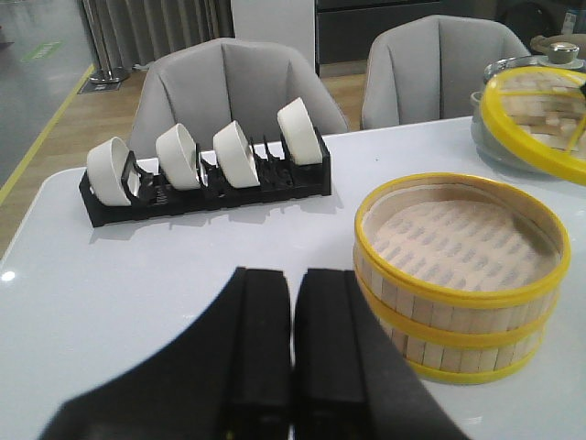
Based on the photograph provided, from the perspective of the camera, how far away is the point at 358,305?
0.096 m

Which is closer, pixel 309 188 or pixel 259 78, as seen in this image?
pixel 309 188

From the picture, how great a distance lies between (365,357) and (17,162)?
10.282 feet

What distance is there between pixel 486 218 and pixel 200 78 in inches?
28.72

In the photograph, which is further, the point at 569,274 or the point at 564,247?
the point at 569,274

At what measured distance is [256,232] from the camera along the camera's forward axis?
0.710 metres

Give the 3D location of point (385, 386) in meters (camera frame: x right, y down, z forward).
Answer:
(0.015, 0.030, 0.073)

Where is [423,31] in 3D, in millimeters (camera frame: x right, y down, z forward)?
(325, -421, 1132)

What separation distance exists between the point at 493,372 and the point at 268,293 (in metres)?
0.446

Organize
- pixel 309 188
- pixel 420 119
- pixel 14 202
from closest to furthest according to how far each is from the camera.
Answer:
pixel 309 188
pixel 420 119
pixel 14 202

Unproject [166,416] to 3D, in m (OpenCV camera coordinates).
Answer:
(-0.017, 0.029, 0.061)

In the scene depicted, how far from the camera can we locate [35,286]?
2.086ft

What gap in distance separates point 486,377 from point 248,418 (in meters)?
0.470

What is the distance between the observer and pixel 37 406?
47.9cm

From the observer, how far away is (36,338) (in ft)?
1.826

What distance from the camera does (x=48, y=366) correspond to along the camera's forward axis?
522mm

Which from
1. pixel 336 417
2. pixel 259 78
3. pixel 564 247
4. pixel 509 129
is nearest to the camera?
pixel 336 417

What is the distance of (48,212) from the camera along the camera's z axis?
2.592 ft

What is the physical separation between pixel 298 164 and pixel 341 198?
0.096 metres

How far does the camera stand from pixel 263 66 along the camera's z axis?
1.045 metres

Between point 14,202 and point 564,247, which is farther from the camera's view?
point 14,202

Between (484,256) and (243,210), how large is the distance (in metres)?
0.398

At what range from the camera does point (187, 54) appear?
1036mm
